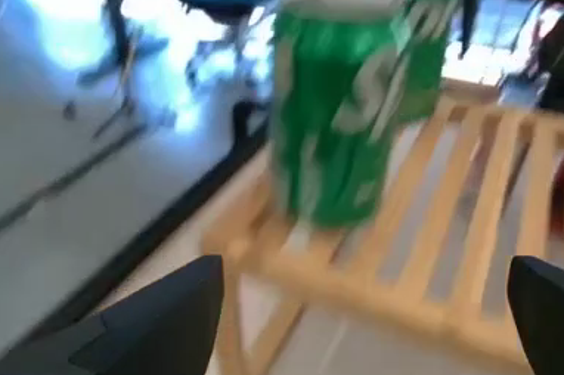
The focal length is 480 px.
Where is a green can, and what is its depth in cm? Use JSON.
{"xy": [341, 25], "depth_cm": 20.5}
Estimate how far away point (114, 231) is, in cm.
176.7
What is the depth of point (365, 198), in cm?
25.1
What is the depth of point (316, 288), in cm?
24.6
